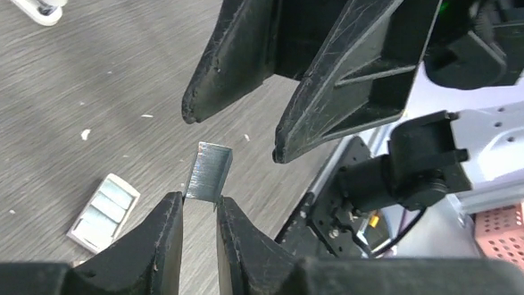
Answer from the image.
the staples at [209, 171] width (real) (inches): 0.5
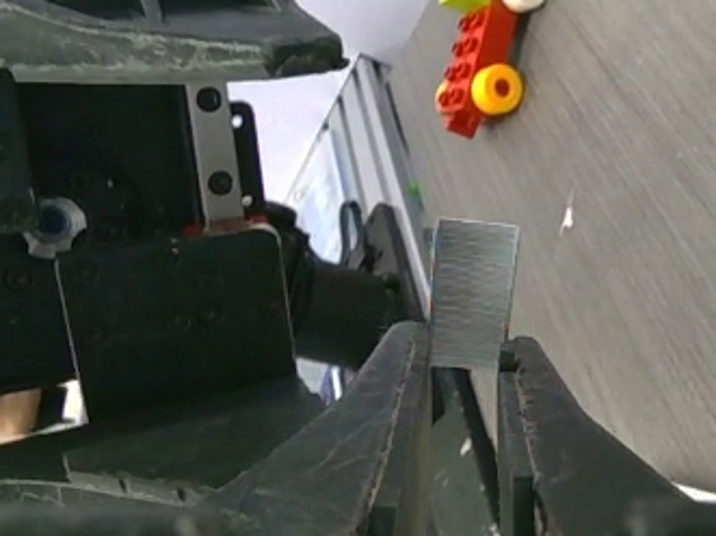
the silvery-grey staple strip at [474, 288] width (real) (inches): 0.5
